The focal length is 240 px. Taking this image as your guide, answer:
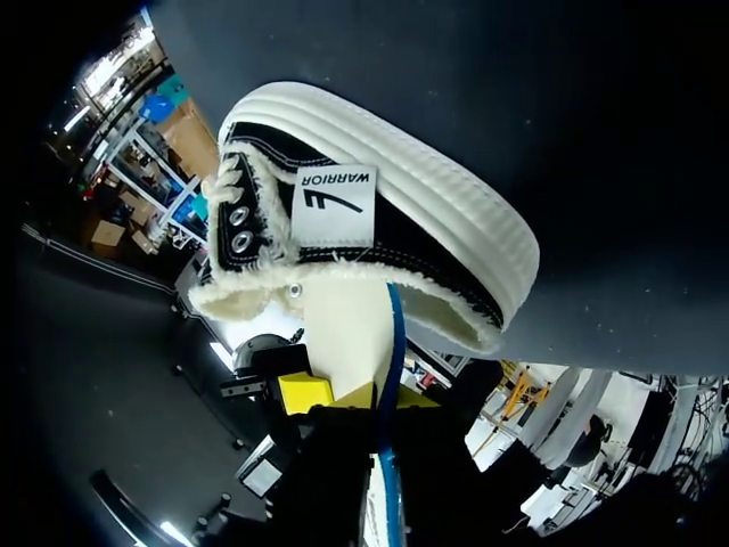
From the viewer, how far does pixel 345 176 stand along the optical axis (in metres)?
0.087

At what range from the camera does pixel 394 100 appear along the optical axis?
0.258 feet

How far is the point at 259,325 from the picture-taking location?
10.246 ft

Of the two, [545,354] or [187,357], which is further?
[187,357]

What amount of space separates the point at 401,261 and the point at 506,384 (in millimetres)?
3303

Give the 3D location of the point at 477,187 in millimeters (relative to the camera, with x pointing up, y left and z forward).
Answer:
(43, -41, 87)

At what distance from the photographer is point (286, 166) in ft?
0.328

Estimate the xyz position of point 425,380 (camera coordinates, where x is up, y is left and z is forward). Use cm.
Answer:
(-63.0, -32.3, 158.8)

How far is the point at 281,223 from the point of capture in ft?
0.296

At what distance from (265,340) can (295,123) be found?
272 millimetres

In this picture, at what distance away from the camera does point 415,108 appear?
0.077m

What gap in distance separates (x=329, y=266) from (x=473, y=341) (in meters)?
0.082

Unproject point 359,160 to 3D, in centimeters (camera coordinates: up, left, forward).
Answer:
(5.5, 0.8, 9.0)

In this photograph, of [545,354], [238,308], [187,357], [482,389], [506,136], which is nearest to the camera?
[506,136]

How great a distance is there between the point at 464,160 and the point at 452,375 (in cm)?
143.5

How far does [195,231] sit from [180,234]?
0.869 ft

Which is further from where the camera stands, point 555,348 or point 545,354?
point 545,354

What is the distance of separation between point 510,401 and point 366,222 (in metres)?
3.212

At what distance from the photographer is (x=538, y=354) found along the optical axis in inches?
6.83

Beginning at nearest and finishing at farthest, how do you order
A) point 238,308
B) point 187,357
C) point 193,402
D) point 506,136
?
point 506,136 → point 238,308 → point 193,402 → point 187,357

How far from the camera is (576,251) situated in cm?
7.4

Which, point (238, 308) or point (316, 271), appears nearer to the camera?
point (316, 271)

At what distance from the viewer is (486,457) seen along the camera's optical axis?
2.413m
